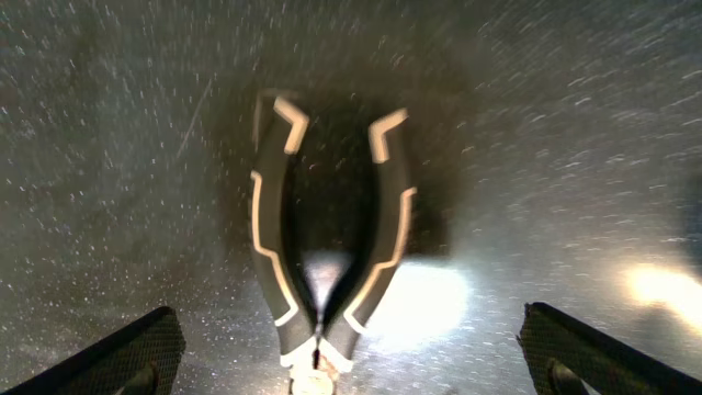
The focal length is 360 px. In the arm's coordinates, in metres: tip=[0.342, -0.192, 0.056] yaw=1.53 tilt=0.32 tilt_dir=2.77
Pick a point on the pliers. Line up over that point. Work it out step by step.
Pliers: pixel (270, 219)
Going straight down, the gripper lands at: (339, 267)
Error right in the picture ≈ -0.025 m
Error up in the picture ≈ 0.023 m
Picture right, in the arm's axes = (cos(yaw), sin(yaw)) = (cos(1.53), sin(1.53)) = (0.041, 0.999)
Picture up, in the arm's axes = (-sin(yaw), cos(yaw)) = (-0.999, 0.041)
Move = error right · picture right + error up · picture up = -0.025 · (0.041, 0.999) + 0.023 · (-0.999, 0.041) = (-0.024, -0.024) m
Goal = tip + move = (0.342, -0.192) + (-0.024, -0.024) = (0.318, -0.216) m
Distance to move = √((-0.024)² + (-0.024)²) = 0.034 m
Lined up to begin with (within 0.02 m)? 0.034 ≥ 0.02, so no
